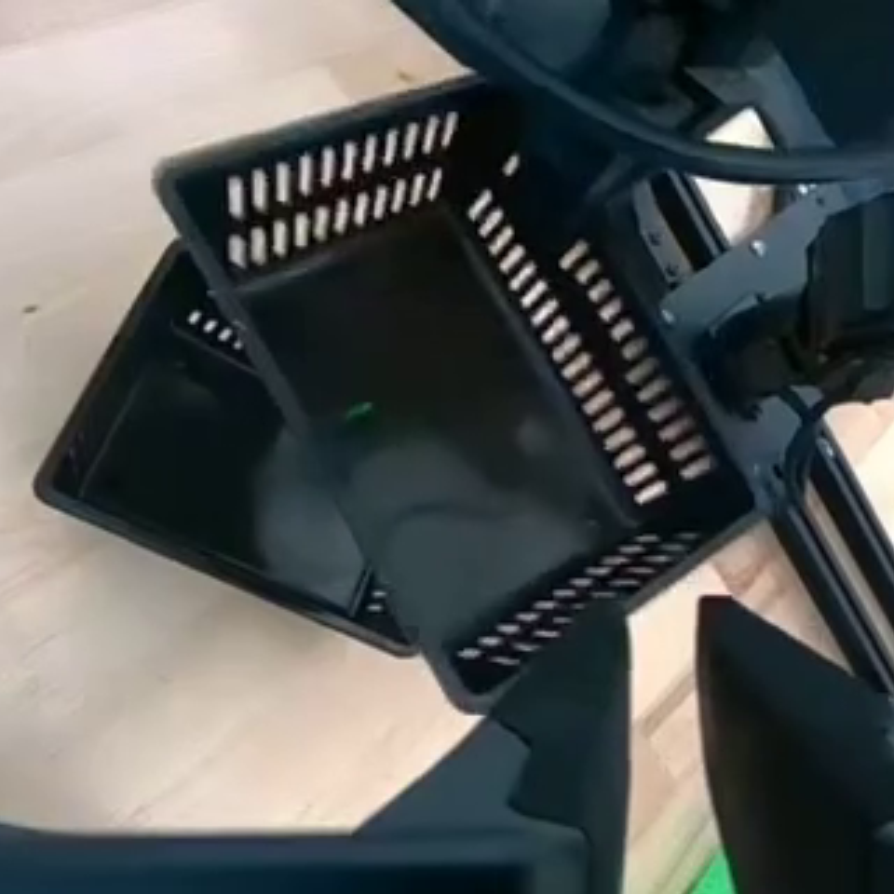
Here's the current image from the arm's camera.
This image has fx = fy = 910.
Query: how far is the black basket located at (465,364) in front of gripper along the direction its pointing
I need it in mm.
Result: 224 millimeters
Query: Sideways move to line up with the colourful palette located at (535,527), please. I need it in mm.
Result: Can't see any colourful palette
